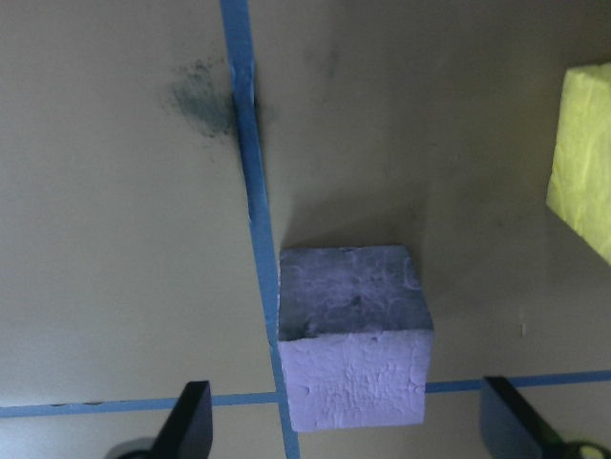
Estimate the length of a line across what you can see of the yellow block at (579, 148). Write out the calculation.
Real size ≈ 6.5 cm
Edges: (579, 68), (579, 233)
Apparent size = 233 − 68 = 165 px
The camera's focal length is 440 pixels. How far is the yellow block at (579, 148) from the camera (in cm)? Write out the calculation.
Distance from the camera = focal length × real size ÷ apparent size = 440 × 6.5 ÷ 165 = 17.3 cm
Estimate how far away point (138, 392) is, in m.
0.270
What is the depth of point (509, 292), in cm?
23.6
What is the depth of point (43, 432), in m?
0.288
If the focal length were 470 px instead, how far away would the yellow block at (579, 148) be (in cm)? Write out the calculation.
Distance from the camera = focal length × real size ÷ apparent size = 470 × 6.5 ÷ 165 = 18.5 cm
